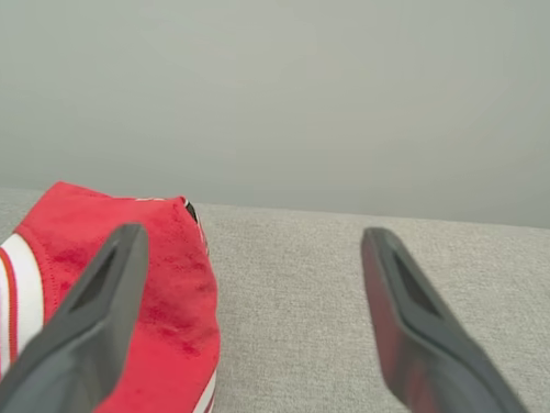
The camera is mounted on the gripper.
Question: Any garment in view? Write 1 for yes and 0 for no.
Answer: 1

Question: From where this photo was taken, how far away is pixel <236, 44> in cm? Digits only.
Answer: 62.4

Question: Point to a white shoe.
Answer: no white shoe in view

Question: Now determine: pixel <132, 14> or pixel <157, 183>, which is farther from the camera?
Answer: pixel <157, 183>

